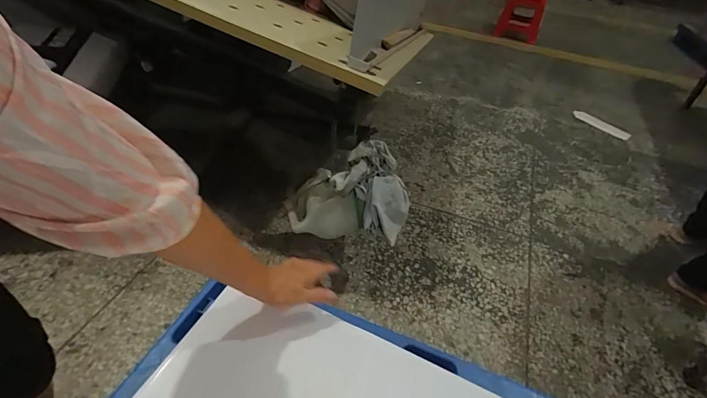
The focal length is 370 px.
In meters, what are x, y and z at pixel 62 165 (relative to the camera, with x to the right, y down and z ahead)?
(-0.201, -0.023, 0.256)

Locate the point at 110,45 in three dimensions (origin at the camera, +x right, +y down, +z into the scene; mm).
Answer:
(-759, -477, 1156)

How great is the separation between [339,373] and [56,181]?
0.44 m

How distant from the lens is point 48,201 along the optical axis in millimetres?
275

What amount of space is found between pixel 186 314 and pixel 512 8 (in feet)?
7.96

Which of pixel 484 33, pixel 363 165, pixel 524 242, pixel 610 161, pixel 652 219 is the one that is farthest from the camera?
pixel 484 33

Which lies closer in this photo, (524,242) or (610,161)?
(524,242)

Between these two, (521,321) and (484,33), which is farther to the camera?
(484,33)

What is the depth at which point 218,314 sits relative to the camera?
1.862 feet

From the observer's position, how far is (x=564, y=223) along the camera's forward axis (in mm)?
1254

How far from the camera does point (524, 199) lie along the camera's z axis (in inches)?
52.32

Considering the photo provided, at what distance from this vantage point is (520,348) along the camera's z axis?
0.92 meters

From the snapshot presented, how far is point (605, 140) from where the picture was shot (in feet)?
5.38

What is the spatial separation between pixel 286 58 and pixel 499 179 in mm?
982

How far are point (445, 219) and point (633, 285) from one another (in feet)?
1.85

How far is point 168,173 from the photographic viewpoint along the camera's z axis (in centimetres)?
36.7

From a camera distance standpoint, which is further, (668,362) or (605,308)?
(605,308)

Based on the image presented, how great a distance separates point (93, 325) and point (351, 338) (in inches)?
26.24

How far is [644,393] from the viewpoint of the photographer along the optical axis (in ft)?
2.80

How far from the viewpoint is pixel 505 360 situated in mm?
890

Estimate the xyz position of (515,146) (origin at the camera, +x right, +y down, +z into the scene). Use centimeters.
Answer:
(68.9, -22.2, 157.2)

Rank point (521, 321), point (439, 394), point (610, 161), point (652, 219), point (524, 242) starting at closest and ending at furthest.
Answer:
point (439, 394)
point (521, 321)
point (524, 242)
point (652, 219)
point (610, 161)

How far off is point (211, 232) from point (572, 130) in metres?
1.74
